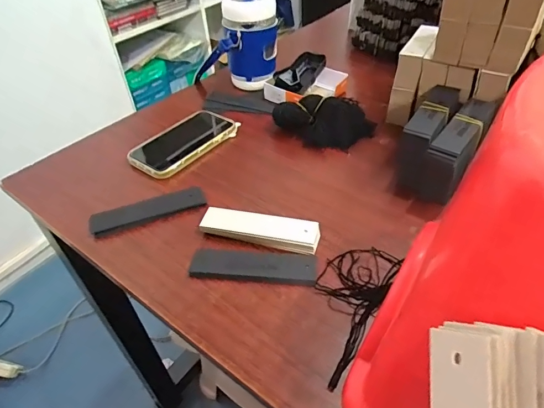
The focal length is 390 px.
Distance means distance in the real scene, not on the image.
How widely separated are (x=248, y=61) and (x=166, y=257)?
39.5 cm

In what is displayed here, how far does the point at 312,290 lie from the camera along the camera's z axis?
377 millimetres

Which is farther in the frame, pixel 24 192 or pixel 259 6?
pixel 259 6

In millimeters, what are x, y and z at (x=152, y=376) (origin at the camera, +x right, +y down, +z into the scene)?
(-293, 423, 963)

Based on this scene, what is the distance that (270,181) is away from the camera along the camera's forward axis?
53.1cm

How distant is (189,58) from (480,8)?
55.58 inches

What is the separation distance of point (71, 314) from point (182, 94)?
858mm

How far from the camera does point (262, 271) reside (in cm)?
39.2

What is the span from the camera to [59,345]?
1153mm

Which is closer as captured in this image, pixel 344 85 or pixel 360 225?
pixel 360 225

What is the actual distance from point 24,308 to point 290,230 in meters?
1.19

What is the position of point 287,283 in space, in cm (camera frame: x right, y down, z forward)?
(1.5, 7.7, 38.2)

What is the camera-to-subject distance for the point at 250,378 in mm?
318

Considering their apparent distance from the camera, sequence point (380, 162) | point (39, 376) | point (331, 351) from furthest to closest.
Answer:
point (39, 376)
point (380, 162)
point (331, 351)

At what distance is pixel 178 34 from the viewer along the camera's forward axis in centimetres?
174.0

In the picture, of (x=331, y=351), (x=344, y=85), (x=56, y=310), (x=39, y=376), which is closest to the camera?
(x=331, y=351)

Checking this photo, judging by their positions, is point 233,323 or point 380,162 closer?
point 233,323

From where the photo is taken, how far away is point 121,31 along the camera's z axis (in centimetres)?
141.9

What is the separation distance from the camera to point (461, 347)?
157 millimetres

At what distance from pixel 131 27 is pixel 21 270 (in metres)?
0.94

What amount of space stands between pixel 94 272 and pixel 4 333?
0.77 meters

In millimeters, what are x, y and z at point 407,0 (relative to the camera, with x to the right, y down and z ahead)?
(242, -363, 703)

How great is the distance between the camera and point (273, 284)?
1.246ft
